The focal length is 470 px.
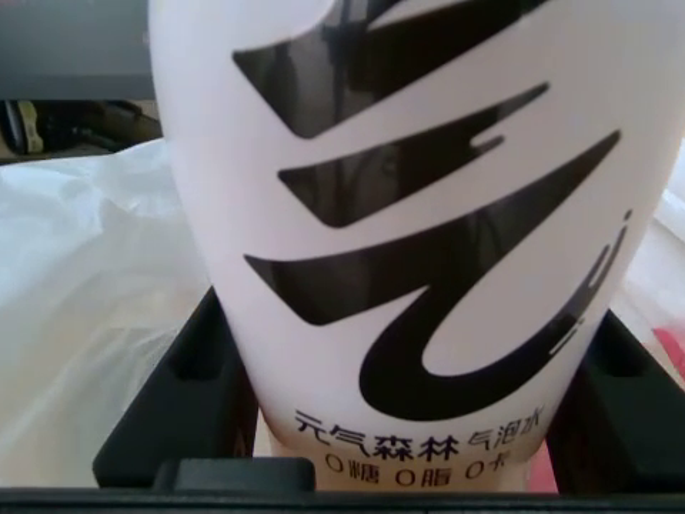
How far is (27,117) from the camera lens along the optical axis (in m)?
0.451

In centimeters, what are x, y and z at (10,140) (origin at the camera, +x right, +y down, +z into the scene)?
(-32.8, -11.5, 46.6)

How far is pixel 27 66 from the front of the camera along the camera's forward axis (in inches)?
11.55

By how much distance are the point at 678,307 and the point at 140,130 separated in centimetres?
47.6

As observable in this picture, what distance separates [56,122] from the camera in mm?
462

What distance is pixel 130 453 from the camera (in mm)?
64

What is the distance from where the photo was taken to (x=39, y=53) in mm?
289

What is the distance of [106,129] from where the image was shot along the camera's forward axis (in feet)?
1.548

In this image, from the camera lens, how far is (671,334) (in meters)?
0.158

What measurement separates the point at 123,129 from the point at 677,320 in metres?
0.488

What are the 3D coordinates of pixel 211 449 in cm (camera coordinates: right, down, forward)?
(-1.9, 2.8, 6.7)

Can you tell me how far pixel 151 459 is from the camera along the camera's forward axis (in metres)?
0.064

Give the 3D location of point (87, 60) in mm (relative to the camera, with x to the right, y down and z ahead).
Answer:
(-156, -121, 287)

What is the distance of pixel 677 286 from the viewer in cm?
14.7
